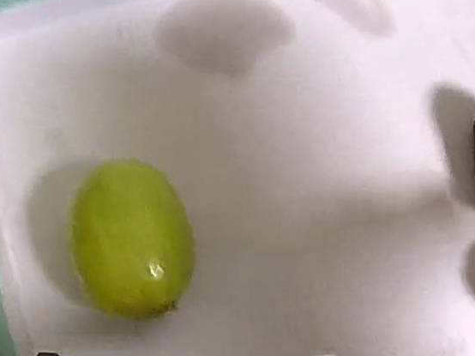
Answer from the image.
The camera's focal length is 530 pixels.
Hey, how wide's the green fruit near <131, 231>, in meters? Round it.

About 0.04 meters.

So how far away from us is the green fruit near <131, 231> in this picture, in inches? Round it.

Approximately 6 inches.

